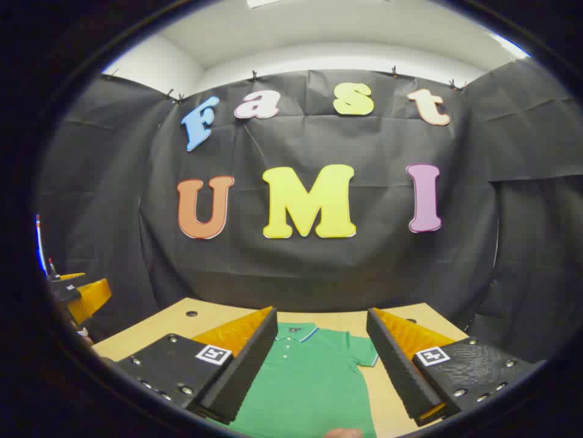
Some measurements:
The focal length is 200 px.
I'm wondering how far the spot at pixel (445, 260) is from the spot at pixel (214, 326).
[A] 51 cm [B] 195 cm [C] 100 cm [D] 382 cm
[C] 100 cm
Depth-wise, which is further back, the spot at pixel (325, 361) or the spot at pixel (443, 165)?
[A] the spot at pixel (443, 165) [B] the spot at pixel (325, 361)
[A] the spot at pixel (443, 165)
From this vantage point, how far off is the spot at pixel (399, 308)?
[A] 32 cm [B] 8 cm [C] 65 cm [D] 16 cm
[C] 65 cm
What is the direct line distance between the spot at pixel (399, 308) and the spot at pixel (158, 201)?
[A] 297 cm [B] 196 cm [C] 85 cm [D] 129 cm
[D] 129 cm
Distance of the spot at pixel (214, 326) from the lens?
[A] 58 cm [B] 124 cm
[A] 58 cm
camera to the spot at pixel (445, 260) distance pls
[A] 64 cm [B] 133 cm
[A] 64 cm
